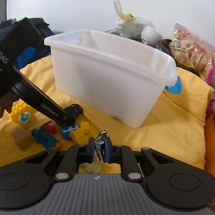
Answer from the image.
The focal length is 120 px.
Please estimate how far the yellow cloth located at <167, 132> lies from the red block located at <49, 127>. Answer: The distance separating the yellow cloth located at <167, 132> and the red block located at <49, 127> is roughly 23.4 cm.
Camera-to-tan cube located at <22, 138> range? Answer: From the lens, the tan cube located at <22, 138> is about 15.7 cm away.
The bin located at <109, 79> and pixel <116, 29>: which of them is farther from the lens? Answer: For the bin located at <109, 79> versus pixel <116, 29>, the deeper object is pixel <116, 29>.
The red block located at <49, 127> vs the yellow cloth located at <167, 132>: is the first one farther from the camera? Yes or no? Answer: no
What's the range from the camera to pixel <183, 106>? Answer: The range from the camera to pixel <183, 106> is 29.0 cm.
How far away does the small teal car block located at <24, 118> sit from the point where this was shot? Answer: The small teal car block located at <24, 118> has a depth from the camera of 19.4 cm.
